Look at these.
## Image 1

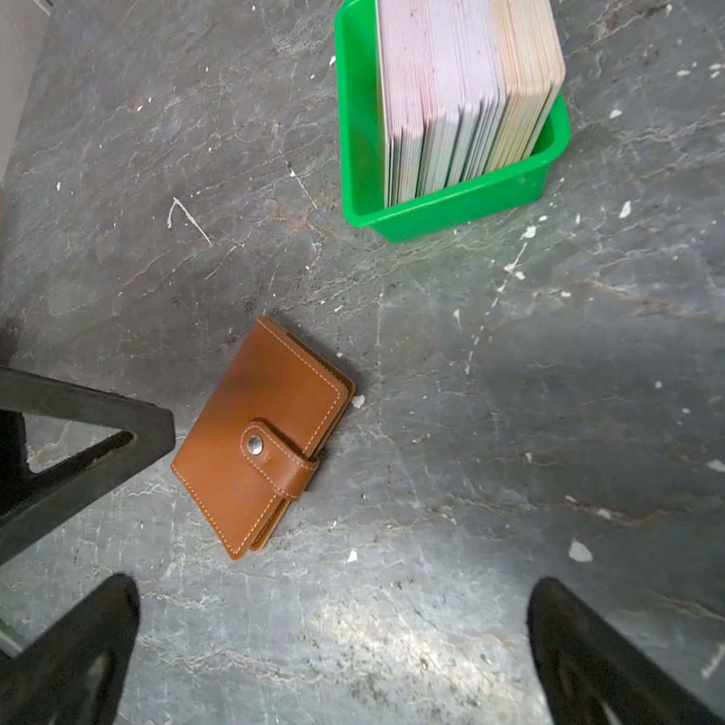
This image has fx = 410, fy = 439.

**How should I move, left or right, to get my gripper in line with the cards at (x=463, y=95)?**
Right.

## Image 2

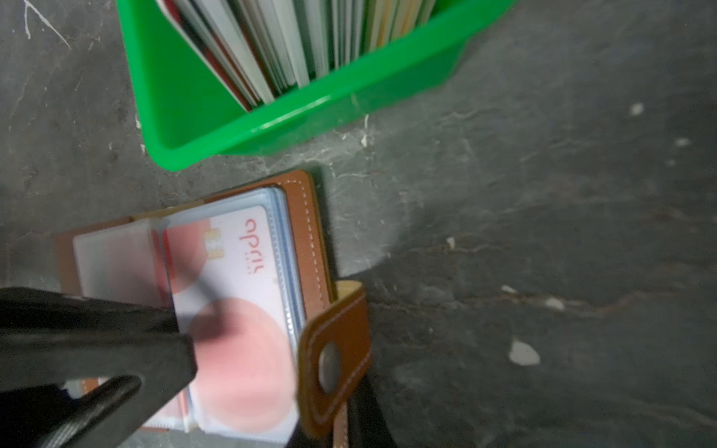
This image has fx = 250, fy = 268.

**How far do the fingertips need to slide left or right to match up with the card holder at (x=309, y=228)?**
11 millimeters left.

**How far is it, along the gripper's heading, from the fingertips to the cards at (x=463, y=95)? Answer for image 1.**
Roughly 128 millimeters.

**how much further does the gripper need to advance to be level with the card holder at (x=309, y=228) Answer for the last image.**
Roughly 21 millimeters.

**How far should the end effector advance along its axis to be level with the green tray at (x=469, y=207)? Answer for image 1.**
Roughly 138 millimeters.

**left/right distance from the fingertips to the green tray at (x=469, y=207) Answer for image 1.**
66 millimeters right.

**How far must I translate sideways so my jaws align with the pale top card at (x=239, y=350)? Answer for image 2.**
41 millimeters left.

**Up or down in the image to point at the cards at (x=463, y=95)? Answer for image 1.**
Up.

